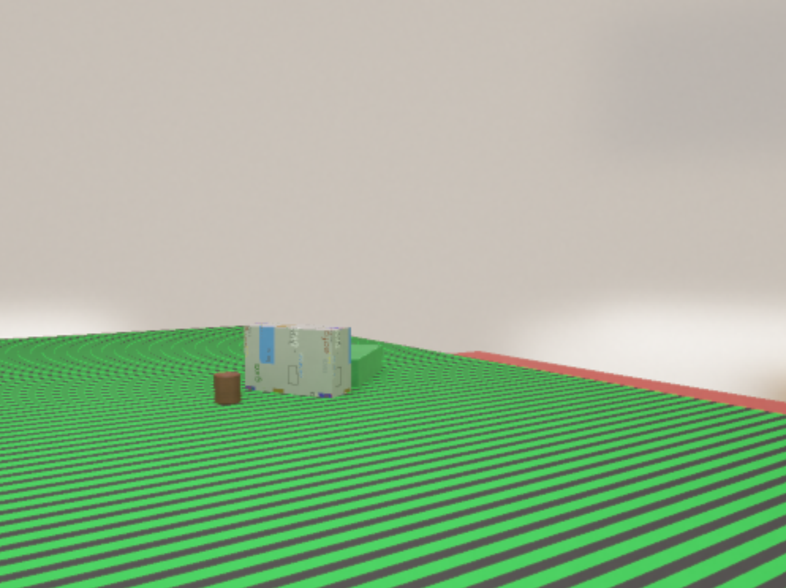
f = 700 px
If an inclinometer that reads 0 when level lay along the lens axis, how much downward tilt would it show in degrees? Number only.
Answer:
3
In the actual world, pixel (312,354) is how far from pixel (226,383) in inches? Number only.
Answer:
4.2
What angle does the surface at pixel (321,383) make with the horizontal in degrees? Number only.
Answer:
90
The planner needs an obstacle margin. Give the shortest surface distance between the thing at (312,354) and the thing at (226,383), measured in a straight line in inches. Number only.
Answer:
2.2
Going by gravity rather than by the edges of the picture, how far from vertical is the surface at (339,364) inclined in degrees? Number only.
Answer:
0
